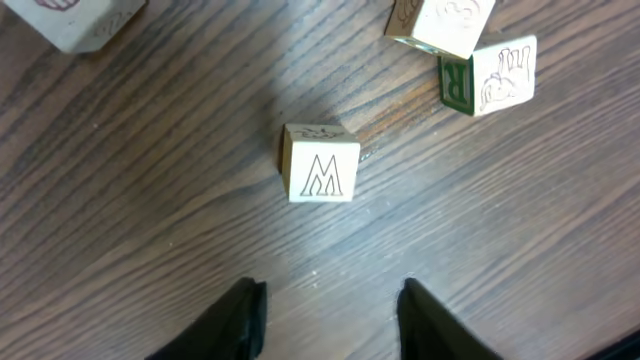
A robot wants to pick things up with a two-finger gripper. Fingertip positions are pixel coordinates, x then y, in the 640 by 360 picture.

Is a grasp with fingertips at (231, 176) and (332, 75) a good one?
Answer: No

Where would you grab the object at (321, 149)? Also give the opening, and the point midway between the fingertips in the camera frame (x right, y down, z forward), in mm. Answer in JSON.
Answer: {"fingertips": [[261, 154], [363, 154]], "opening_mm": 52, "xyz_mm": [-4, -13, 165]}

